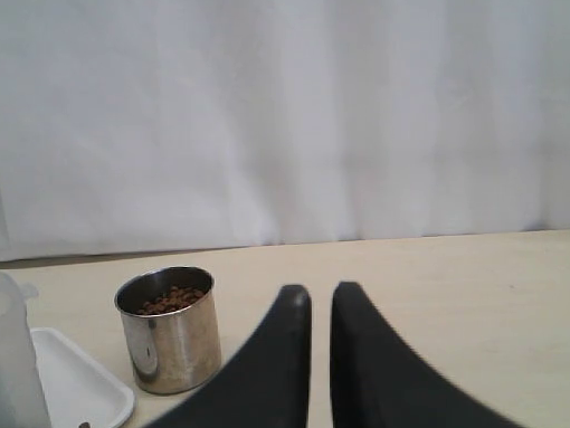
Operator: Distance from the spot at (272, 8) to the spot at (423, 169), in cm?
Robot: Approximately 27.6 cm.
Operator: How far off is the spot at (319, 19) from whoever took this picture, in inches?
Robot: Approximately 25.2 in.
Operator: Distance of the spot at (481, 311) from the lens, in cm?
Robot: Approximately 56.7 cm.
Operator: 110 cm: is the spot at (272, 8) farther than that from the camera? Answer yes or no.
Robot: No.
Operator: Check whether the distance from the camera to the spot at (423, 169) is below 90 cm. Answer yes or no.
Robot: Yes.
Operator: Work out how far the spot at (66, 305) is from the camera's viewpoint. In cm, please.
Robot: Approximately 63.8 cm.
